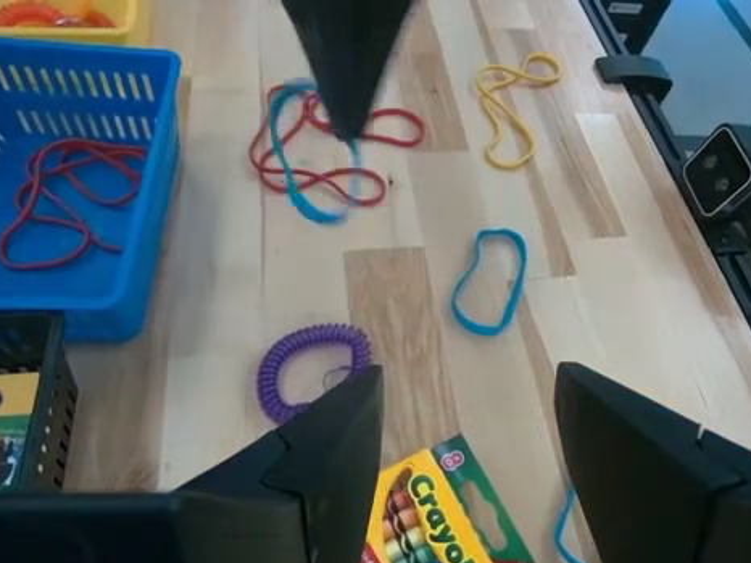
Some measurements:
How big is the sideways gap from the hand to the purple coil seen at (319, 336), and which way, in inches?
left: 2.5
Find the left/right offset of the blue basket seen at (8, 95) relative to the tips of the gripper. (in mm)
left: 234
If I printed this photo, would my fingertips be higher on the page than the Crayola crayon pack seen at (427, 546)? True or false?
true
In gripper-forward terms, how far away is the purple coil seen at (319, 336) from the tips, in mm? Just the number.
141
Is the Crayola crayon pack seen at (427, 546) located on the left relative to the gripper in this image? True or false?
true
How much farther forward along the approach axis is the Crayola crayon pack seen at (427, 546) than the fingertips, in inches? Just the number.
2.7
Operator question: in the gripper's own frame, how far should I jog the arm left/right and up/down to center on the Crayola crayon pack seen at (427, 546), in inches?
left: 0.4, then down: 4.4
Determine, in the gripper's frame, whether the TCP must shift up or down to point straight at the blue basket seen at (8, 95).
up
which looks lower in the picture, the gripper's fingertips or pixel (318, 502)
pixel (318, 502)
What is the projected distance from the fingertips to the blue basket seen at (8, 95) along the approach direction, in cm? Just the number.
19.7
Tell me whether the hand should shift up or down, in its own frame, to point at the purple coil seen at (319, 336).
down
